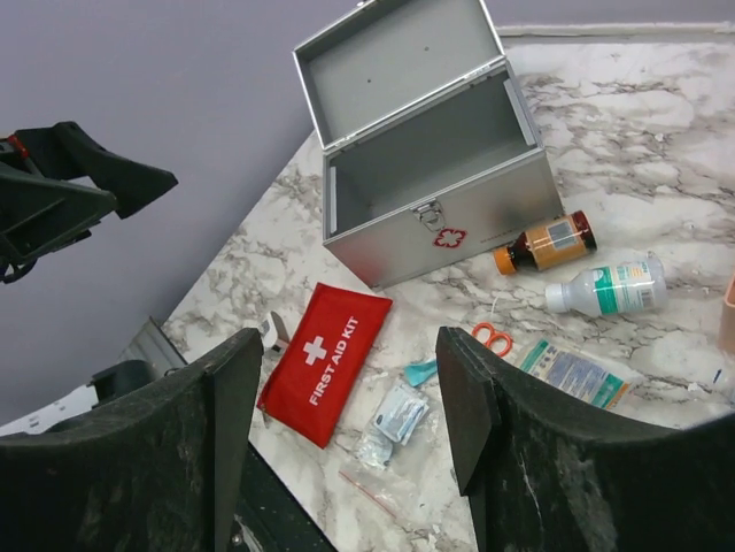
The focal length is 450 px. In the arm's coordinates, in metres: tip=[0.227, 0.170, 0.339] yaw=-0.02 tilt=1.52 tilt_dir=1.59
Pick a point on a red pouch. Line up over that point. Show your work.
Red pouch: pixel (307, 390)
Where the gripper would land: (553, 494)
Gap right in the image ≈ -0.252 m
Gap up in the image ≈ 0.138 m
Image right, in the arm's axes = (cos(yaw), sin(yaw)) = (cos(-0.02), sin(-0.02)) = (1.000, -0.020)
Image up, in the arm's axes = (-sin(yaw), cos(yaw)) = (0.020, 1.000)
Move = gap right × image right + gap up × image up = -0.252 × (1.000, -0.020) + 0.138 × (0.020, 1.000) = (-0.249, 0.143) m
New position = tip + move = (0.227, 0.170) + (-0.249, 0.143) = (-0.022, 0.313) m
Distance to move = √((-0.249)² + 0.143²) = 0.287 m
Lined up to begin with (within 0.02 m)? 0.287 ≥ 0.02, so no
